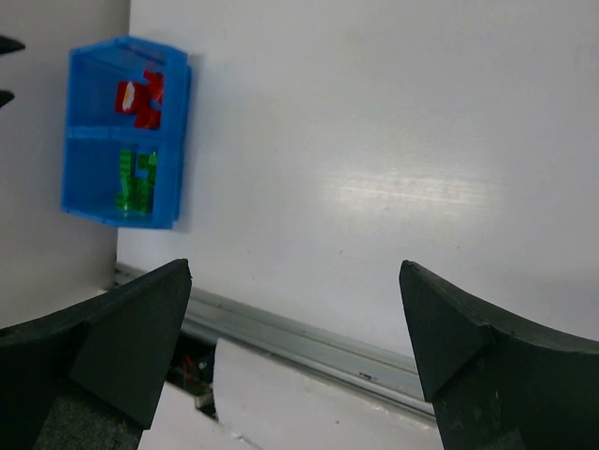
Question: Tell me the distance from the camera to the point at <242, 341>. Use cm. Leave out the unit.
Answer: 58.3

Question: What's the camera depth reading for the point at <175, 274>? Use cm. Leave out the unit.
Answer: 13.3

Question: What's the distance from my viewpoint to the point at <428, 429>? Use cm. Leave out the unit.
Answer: 40.7

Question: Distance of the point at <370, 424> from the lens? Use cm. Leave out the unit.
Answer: 44.8

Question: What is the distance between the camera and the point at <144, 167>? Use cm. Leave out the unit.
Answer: 70.3

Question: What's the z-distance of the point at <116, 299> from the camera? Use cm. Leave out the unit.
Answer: 9.9

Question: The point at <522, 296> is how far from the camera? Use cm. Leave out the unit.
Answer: 35.6

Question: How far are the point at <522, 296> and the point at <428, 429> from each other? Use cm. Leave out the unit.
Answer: 18.3

